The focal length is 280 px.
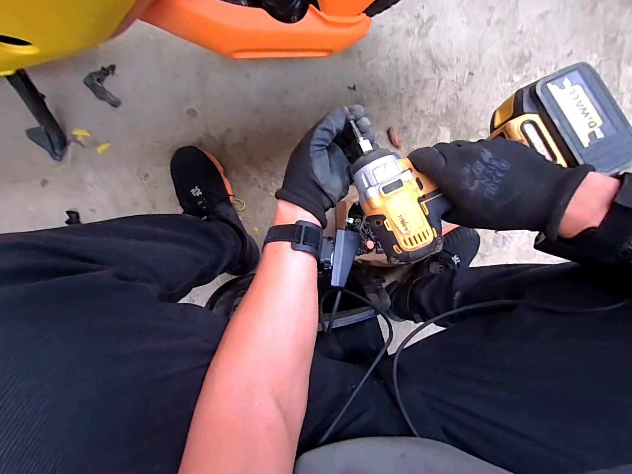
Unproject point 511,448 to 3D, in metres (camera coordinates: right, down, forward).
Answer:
(0.192, 0.208, 0.272)

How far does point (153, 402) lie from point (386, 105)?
0.668m

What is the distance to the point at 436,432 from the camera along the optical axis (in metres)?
0.291

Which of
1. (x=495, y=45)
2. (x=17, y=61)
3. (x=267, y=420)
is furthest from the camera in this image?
(x=495, y=45)

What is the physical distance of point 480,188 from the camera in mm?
255

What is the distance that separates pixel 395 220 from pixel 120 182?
0.578 metres

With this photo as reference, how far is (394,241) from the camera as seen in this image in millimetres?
287

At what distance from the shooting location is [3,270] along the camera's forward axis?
0.491 feet

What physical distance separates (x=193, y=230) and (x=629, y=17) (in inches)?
45.22

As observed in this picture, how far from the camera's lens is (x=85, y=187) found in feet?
1.855

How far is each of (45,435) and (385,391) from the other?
300 millimetres

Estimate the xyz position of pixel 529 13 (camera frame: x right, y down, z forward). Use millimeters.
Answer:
(515, -539, 668)

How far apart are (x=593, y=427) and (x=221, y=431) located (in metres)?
0.313

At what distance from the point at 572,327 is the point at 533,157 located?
164 mm

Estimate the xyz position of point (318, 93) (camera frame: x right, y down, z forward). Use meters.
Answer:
(0.006, -0.316, 0.611)

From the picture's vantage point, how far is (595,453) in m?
0.242

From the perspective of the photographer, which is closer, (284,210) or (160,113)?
(284,210)

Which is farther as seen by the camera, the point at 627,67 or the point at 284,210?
the point at 627,67

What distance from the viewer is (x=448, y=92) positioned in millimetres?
650

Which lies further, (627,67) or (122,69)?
(627,67)

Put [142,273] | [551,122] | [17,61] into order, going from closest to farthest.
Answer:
1. [142,273]
2. [551,122]
3. [17,61]

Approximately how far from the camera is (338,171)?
345 millimetres

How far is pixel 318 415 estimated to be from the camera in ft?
0.967
